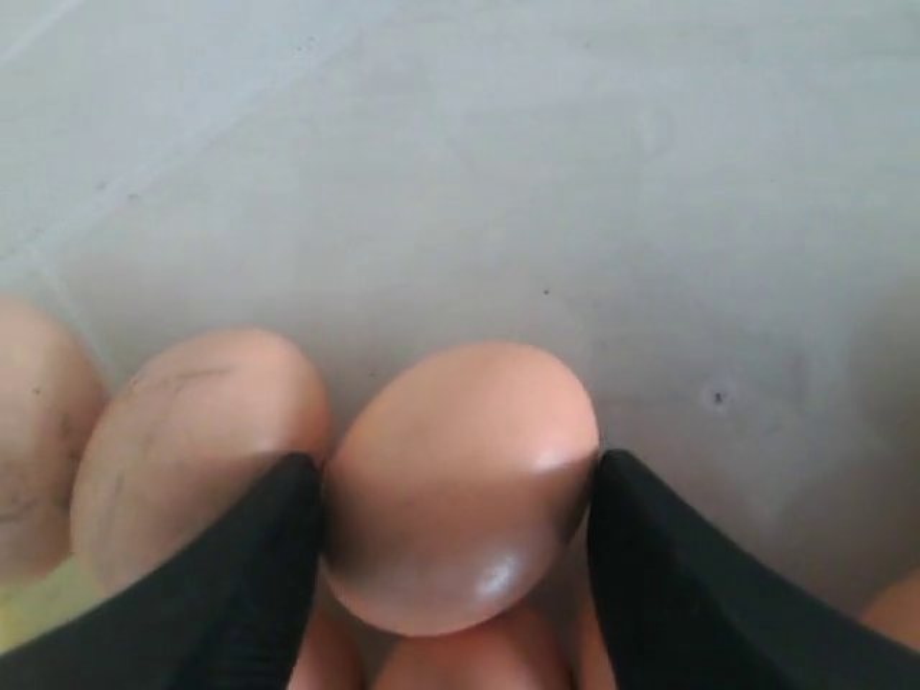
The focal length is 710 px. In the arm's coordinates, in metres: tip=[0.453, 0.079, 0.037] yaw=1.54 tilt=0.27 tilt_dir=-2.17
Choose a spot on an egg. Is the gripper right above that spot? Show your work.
Egg: pixel (462, 490)
Spot straight below the gripper: (454, 504)
Gap right in the picture: about 0.004 m
Gap up in the picture: about 0.009 m
Picture right, in the arm's axes = (cos(yaw), sin(yaw)) = (cos(1.54), sin(1.54)) = (0.031, 1.000)
Picture up, in the arm's axes = (-sin(yaw), cos(yaw)) = (-1.000, 0.031)
Move = gap right * picture right + gap up * picture up = 0.004 * (0.031, 1.000) + 0.009 * (-1.000, 0.031) = (-0.009, 0.004) m
New position = tip + move = (0.453, 0.079) + (-0.009, 0.004) = (0.444, 0.083) m
Length of the move = sqrt((-0.009)^2 + 0.004^2) = 0.010 m
Lined up (within 0.02 m)? 0.010 < 0.02, so yes
